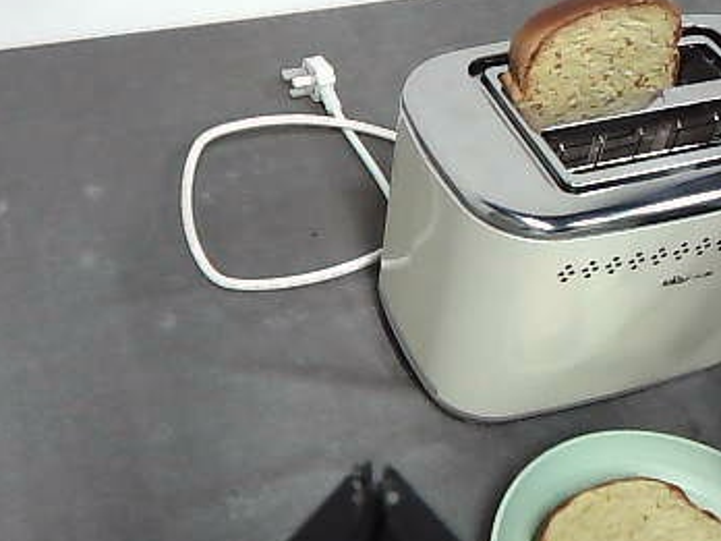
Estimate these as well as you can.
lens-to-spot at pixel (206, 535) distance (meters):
0.518
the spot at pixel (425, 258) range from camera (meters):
0.522
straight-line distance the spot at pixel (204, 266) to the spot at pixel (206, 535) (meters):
0.202
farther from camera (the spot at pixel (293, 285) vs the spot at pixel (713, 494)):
spot at pixel (293, 285)
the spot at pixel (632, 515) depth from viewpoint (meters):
0.500
